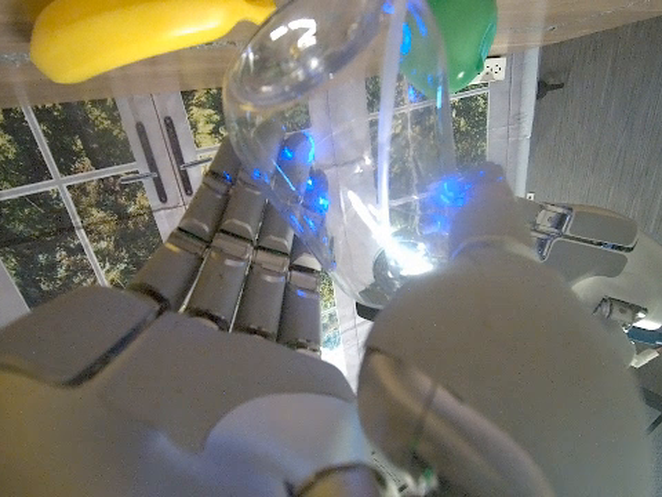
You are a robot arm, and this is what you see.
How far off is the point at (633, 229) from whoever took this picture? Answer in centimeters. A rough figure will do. 26 centimeters
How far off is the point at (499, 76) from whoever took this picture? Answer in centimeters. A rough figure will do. 78 centimeters
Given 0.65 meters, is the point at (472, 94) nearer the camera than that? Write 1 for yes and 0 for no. 0
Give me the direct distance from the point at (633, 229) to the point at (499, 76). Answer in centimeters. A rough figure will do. 65 centimeters
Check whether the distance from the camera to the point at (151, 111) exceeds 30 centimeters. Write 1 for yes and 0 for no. 1
